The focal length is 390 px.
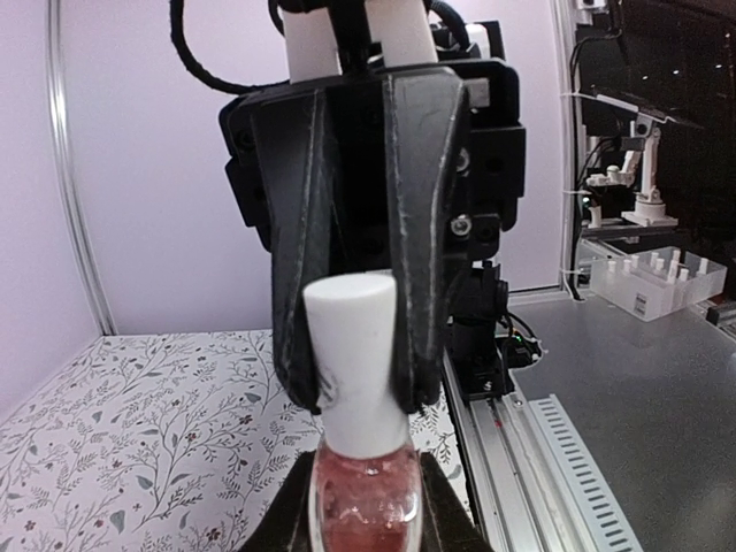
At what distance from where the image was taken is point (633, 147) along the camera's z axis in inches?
25.93

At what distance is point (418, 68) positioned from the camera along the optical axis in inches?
4.42

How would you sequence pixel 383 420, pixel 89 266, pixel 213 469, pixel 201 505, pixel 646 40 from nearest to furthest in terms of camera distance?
pixel 383 420, pixel 201 505, pixel 213 469, pixel 89 266, pixel 646 40

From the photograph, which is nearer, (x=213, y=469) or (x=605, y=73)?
(x=213, y=469)

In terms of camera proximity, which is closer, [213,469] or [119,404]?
[213,469]

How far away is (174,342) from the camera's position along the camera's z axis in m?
0.687

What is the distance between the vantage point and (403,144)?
0.268 feet

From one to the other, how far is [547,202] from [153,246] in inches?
30.89

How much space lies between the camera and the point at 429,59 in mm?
117

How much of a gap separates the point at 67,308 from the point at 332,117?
2.779 ft

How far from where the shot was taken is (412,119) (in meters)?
0.086

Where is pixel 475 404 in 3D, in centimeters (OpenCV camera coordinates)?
(13.6, 16.3, 44.8)

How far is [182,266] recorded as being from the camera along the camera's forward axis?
0.736 metres

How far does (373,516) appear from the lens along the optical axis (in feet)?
0.203

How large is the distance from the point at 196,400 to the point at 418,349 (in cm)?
54.0

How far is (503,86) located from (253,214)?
0.096 meters

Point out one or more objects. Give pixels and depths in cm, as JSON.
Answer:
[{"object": "pink bottle", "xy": [368, 500], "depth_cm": 6.3}]

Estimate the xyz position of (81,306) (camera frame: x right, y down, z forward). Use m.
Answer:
(-0.627, 0.080, 0.712)
